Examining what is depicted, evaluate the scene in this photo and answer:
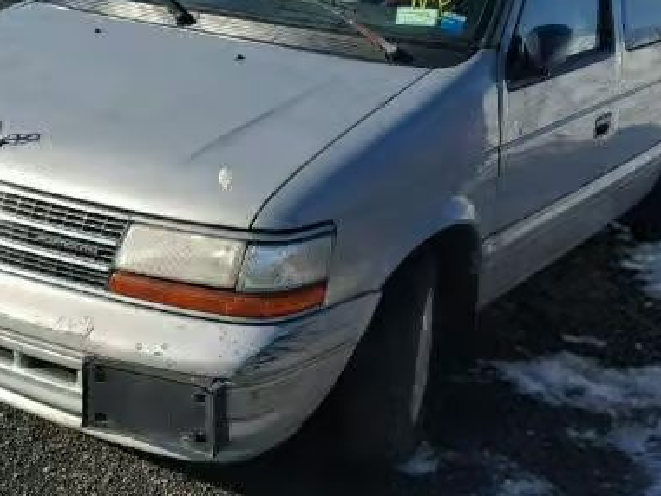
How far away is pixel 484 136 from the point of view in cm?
357

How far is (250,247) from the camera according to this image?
2733 mm

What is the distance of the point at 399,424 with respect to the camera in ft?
11.2

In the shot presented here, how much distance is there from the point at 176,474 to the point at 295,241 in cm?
103

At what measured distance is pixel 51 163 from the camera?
2.87 meters

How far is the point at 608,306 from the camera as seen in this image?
17.5ft

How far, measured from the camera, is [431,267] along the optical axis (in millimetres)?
3371

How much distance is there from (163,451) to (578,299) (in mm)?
3003

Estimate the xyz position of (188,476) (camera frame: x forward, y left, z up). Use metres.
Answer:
(3.41, 0.44, -0.70)

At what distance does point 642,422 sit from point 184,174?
2171 millimetres

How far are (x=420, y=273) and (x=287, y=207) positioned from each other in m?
0.69

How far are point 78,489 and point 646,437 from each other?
2.01 m

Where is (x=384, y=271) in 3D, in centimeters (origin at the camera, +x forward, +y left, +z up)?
(305, -15, -6)

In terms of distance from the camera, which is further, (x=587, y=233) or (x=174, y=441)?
(x=587, y=233)

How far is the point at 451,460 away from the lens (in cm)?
370

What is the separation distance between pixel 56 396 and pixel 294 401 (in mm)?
621

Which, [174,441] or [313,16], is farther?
[313,16]

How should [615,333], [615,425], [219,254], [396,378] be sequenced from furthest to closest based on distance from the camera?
[615,333] → [615,425] → [396,378] → [219,254]

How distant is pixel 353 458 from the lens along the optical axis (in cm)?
346

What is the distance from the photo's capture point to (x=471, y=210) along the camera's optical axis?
3524mm

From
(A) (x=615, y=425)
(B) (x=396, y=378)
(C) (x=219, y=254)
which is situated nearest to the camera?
(C) (x=219, y=254)

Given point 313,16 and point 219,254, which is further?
point 313,16

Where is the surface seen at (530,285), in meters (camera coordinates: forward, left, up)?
(5.49, -0.98, -0.18)
